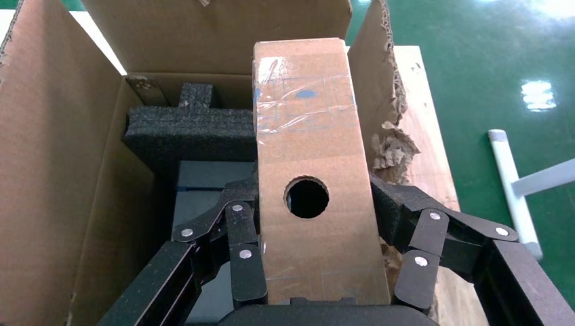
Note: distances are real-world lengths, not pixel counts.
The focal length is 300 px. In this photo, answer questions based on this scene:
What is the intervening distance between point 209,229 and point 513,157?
1.205 meters

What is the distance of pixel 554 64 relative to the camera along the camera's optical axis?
3.693ft

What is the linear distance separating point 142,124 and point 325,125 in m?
0.278

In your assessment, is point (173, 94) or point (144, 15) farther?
point (173, 94)

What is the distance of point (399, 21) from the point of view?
112.3cm

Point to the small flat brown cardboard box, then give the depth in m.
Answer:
(309, 146), 0.132 m

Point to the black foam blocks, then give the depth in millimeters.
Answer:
(193, 129), 343 millimeters

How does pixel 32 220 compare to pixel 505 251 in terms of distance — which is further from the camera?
pixel 32 220

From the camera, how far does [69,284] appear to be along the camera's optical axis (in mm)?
265

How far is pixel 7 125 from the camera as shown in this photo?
20.5 cm

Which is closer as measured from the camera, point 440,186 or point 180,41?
point 180,41

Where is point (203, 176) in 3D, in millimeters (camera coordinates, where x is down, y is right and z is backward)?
(14, -116, -399)

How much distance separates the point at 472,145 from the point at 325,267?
42.88 inches

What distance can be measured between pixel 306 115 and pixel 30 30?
0.763 ft

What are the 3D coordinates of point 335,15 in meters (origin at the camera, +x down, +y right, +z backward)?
(-0.140, 0.043, -0.275)

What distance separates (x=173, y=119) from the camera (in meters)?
0.345

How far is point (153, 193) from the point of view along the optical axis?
1.434 feet

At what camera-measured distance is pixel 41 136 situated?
0.233 metres

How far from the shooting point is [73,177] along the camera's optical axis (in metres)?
0.270
